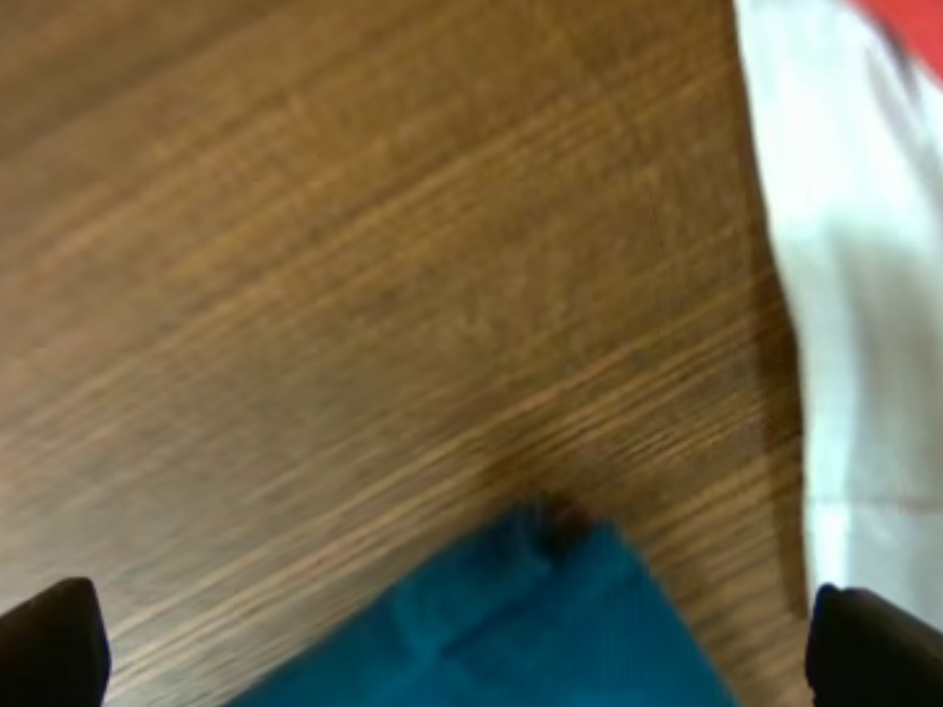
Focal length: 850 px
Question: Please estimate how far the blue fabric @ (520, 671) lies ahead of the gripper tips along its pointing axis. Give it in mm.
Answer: 36

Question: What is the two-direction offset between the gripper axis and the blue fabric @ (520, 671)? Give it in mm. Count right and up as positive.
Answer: 8, -47

